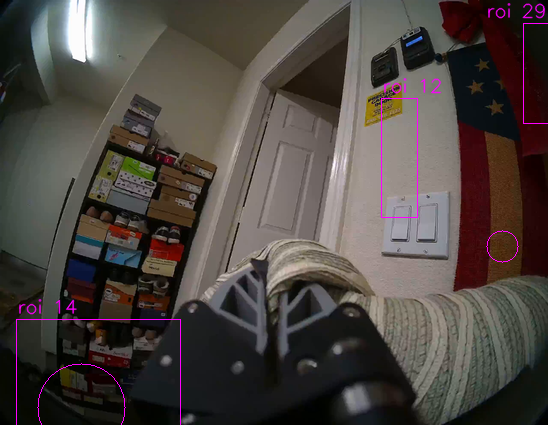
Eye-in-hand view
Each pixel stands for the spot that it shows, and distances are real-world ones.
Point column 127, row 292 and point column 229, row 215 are 79.6cm apart.
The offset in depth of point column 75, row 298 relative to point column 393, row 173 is 57.2cm.
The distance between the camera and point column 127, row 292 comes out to 116.0cm.
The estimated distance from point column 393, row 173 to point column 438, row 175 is 9.0cm.
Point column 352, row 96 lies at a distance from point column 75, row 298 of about 167.6cm.
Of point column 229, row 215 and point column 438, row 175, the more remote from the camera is point column 229, row 215.
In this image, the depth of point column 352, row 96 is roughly 57.1cm.
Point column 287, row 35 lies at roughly 134.4cm from the camera.
